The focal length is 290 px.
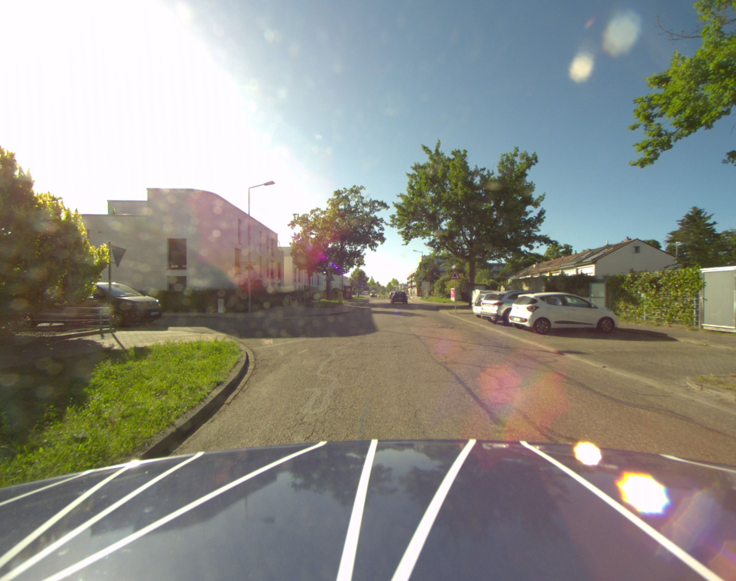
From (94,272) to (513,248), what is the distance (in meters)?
20.5

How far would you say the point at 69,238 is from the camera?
8.49 meters

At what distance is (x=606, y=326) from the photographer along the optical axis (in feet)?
33.8

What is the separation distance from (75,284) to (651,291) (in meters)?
20.5

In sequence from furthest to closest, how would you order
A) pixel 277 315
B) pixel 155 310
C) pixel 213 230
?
pixel 213 230 → pixel 277 315 → pixel 155 310

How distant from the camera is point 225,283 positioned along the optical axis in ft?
80.8

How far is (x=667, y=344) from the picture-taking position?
944 cm

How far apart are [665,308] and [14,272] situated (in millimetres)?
21601

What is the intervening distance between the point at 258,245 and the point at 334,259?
8766 mm

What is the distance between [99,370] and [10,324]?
15.3 ft

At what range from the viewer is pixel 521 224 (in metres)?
22.4

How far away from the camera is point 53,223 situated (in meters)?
8.33

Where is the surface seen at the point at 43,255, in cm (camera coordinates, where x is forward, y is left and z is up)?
(779, 845, 91)

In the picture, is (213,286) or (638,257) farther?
(638,257)

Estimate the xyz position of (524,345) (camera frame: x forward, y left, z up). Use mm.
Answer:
(9972, -5494, -1945)

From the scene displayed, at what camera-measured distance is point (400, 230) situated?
25.6 m

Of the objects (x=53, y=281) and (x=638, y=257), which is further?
(x=638, y=257)

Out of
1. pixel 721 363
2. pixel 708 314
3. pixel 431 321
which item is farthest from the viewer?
pixel 431 321

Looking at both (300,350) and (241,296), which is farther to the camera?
(241,296)

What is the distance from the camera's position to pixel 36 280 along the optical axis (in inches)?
301

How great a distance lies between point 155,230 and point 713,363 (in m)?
29.7

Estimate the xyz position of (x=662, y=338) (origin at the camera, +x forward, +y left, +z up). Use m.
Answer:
(10.37, -10.86, -1.78)

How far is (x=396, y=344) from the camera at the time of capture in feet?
31.7
